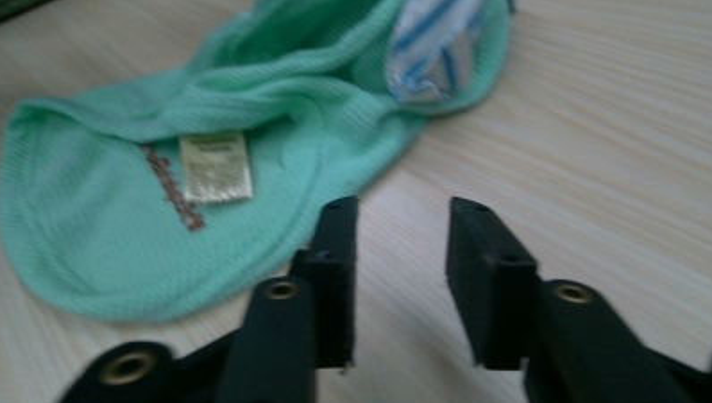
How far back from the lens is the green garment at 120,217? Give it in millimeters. In camera coordinates, the green garment at 120,217 has a depth of 168 millimeters.
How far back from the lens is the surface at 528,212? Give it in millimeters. In camera coordinates, the surface at 528,212 has a depth of 146 millimeters.
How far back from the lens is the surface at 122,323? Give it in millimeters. In camera coordinates, the surface at 122,323 has a depth of 141 millimeters.
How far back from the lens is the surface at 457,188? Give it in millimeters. In camera coordinates, the surface at 457,188 has a depth of 155 millimeters.
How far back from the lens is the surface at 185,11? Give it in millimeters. In camera coordinates, the surface at 185,11 has a depth of 263 millimeters.
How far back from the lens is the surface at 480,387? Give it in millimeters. In camera coordinates, the surface at 480,387 has a depth of 115 millimeters.
